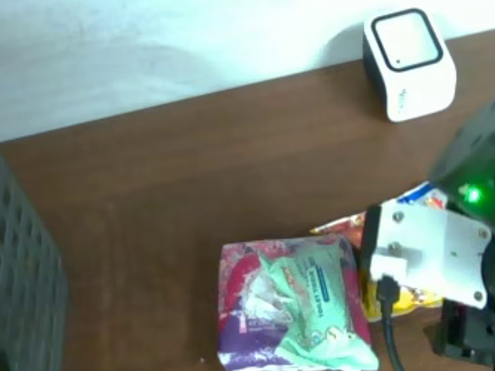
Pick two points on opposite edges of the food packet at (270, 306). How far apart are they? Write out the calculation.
Actual size: about 12.8 cm
Edge pixels: (219, 308), (360, 304)
Size in the image = sqrt((360 - 219)^2 + (308 - 304)^2) = 141 px
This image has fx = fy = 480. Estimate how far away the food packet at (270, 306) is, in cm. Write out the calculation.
Depth = focal length * actual size / size in the image = 480 * 12.8 / 141 = 43.6 cm
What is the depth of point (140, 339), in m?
0.498
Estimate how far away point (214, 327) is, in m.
0.494
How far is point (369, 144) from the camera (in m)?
0.608
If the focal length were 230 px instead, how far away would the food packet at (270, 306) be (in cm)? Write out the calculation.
Depth = focal length * actual size / size in the image = 230 * 12.8 / 141 = 20.9 cm
